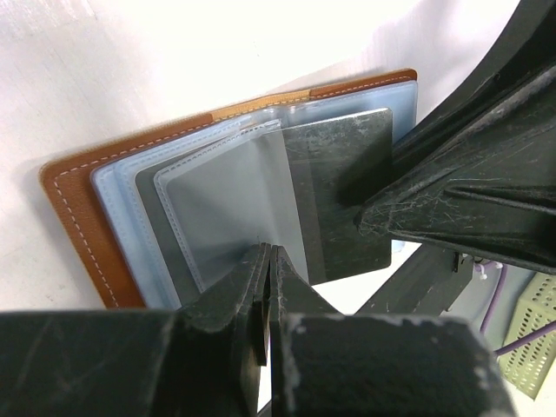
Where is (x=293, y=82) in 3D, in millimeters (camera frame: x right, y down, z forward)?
(5, -55, 144)

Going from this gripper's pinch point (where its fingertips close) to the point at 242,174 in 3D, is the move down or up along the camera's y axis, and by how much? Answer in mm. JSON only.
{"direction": "up", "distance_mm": 31}

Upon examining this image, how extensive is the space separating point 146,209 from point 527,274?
70.2 cm

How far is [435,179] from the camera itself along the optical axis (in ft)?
0.425

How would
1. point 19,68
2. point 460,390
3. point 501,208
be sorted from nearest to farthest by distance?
point 460,390, point 19,68, point 501,208

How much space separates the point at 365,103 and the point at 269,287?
0.089 m

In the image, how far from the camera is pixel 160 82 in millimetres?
110

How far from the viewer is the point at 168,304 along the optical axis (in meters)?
0.128

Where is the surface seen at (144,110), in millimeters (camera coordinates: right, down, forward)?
(-45, -33, 110)

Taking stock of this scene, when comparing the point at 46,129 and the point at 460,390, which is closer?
the point at 460,390

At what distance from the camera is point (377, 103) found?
0.144 meters

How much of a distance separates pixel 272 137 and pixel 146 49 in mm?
52

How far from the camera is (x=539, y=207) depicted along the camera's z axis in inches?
5.09

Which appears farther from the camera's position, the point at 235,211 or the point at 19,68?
the point at 235,211

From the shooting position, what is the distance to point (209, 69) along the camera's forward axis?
11.9 centimetres

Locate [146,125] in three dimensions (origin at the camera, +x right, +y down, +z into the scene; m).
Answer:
(-0.045, -0.029, 0.112)

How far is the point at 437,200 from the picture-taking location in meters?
0.135

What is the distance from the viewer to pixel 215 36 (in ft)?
0.382

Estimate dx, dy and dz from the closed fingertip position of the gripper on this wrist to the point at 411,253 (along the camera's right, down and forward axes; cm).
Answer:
(10.9, 1.7, 12.5)

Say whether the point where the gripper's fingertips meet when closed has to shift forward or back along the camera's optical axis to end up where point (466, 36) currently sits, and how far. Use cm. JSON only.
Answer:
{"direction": "forward", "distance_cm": 6.9}

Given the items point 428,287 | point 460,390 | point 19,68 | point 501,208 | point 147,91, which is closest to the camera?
point 460,390

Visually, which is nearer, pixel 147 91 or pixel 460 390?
pixel 460 390

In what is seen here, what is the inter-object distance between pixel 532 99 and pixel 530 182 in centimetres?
3.1

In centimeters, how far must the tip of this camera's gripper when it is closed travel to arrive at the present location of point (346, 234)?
3.8

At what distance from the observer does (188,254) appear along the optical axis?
12.6cm

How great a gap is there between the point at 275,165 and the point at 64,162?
73mm
